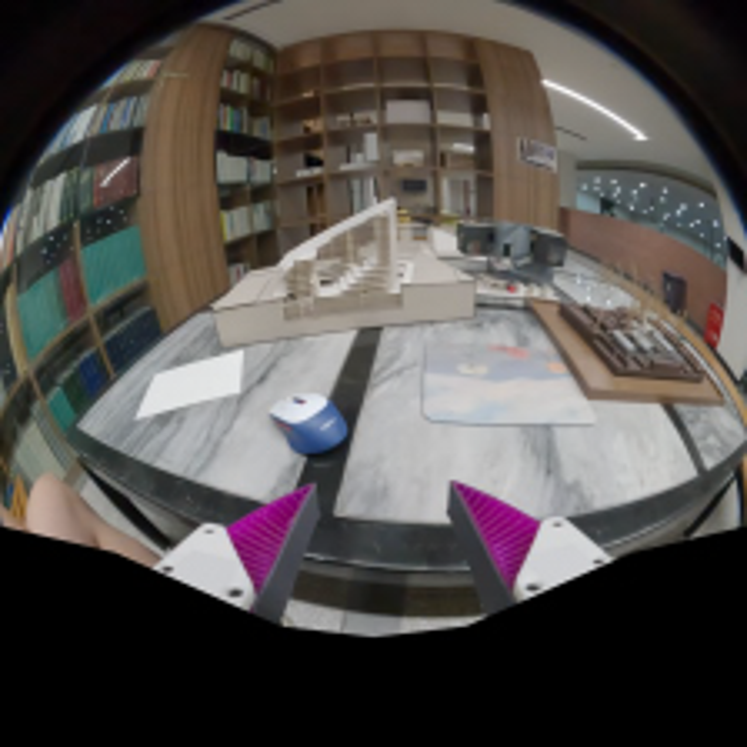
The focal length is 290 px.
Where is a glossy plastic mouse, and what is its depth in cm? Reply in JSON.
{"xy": [311, 425], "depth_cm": 31.0}
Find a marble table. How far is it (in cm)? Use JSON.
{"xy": [401, 468], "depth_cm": 29.4}
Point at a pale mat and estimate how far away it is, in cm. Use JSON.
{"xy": [508, 395], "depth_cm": 38.2}
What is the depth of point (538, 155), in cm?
188.6
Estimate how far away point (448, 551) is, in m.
0.209
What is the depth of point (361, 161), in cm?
230.4
